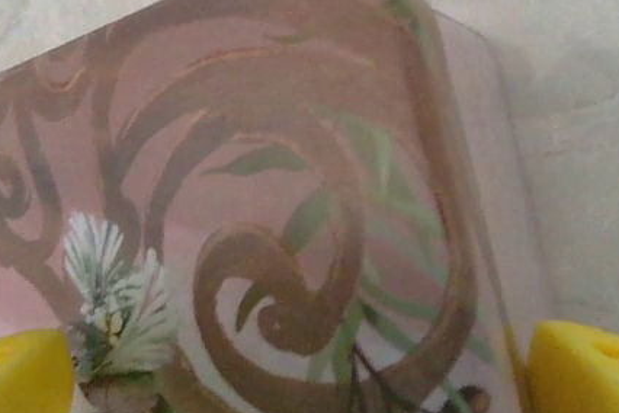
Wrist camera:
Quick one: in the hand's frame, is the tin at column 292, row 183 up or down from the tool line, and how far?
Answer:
1.1 inches up
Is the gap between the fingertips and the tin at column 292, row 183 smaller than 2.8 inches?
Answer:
yes
